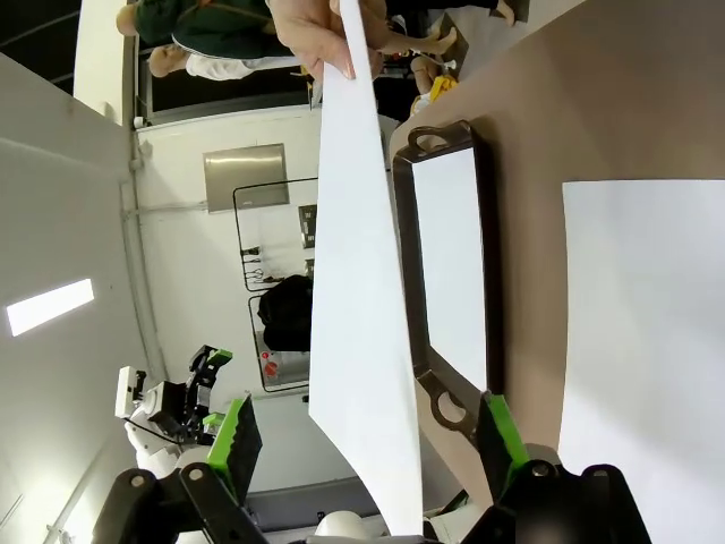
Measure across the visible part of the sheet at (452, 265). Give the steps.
Actual span ≈ 29.8 cm
Opposite edges: (443, 155), (463, 376)
Span in pixels = √((463 − 443)² + (376 − 155)²) = 222 px
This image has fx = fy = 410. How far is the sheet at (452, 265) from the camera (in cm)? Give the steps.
Distance from the camera = focal length × actual span / span in pixels = 410 × 29.8 / 222 = 55.0 cm
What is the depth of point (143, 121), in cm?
363.4
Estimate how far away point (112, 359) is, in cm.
295.3
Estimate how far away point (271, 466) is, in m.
4.42
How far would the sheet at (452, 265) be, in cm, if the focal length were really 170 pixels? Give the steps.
Distance from the camera = focal length × actual span / span in pixels = 170 × 29.8 / 222 = 22.8 cm
